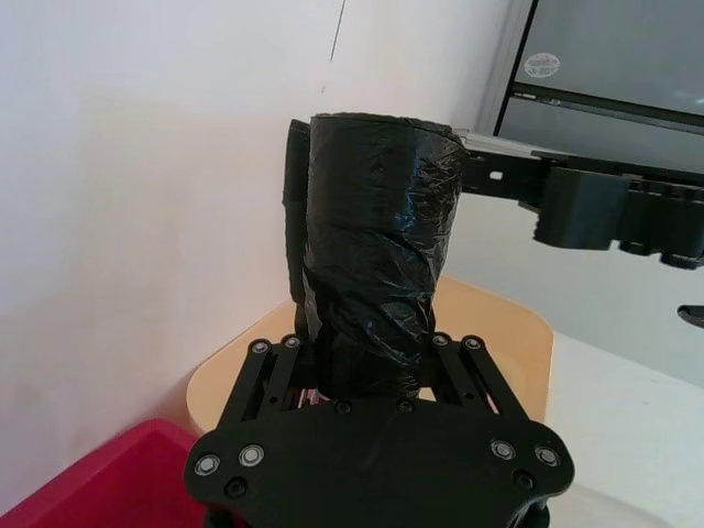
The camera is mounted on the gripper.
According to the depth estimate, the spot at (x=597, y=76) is 88.0 cm from the camera.
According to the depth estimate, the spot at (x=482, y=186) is 17.9 cm from the camera.
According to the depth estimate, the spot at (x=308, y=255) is 14.4 cm from the camera.
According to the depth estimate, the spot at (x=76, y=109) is 18.1 cm from the camera.
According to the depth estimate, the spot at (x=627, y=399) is 63.3 cm from the camera.
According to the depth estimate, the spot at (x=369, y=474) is 9.6 cm from the camera.
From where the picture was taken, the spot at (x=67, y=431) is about 23.4 cm away.
